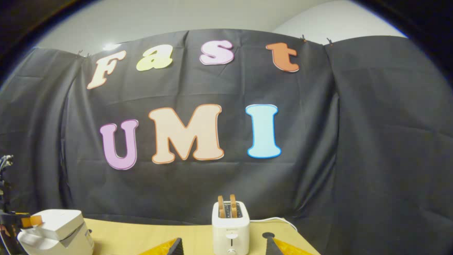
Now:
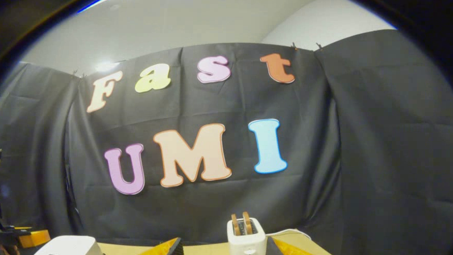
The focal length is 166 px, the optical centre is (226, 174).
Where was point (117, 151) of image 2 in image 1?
[113, 126]
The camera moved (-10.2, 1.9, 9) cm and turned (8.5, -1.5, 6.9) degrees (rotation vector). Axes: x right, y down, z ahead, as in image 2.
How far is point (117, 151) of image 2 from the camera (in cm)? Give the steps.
Same point in image 1: (113, 126)
Lens distortion: too large to triangulate
Depth by eye ~ 69.3 cm
